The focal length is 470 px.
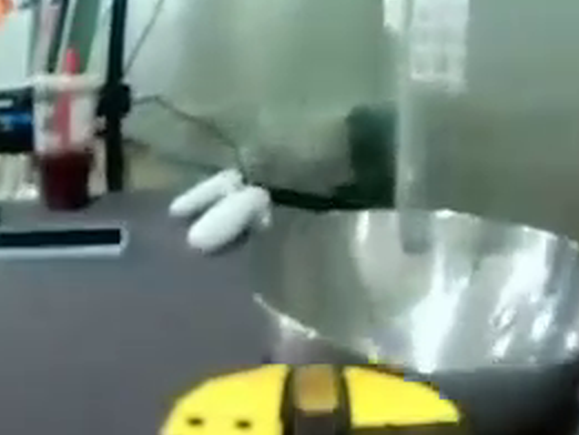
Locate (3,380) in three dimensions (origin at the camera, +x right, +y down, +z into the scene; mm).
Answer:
(-179, 108, 241)

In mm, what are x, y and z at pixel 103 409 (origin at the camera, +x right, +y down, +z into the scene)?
(-106, 112, 236)

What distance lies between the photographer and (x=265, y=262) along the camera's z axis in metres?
0.260

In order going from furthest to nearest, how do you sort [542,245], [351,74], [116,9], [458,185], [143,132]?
[143,132] > [116,9] > [351,74] > [458,185] > [542,245]

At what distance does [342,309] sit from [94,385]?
0.529 feet

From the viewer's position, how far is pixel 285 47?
2.713 ft

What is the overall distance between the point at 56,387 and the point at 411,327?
222 mm

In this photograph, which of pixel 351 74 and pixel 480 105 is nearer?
pixel 480 105

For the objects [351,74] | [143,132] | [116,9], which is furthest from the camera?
[143,132]

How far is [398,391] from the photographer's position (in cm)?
9.7

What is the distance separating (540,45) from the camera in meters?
0.469

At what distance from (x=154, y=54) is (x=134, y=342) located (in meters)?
1.131

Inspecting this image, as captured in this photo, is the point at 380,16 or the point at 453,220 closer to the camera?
the point at 453,220

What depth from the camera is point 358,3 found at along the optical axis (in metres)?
0.676

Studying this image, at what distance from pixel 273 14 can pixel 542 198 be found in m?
0.595

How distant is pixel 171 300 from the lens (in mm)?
379

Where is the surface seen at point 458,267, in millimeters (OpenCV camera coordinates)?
(110, 35, 294)

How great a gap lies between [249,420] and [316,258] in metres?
0.207

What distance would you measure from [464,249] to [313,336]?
174 millimetres

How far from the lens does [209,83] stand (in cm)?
104.4

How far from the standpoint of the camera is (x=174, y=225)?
57.2cm

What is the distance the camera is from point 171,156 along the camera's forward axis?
1245 millimetres

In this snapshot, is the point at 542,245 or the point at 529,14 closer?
the point at 542,245
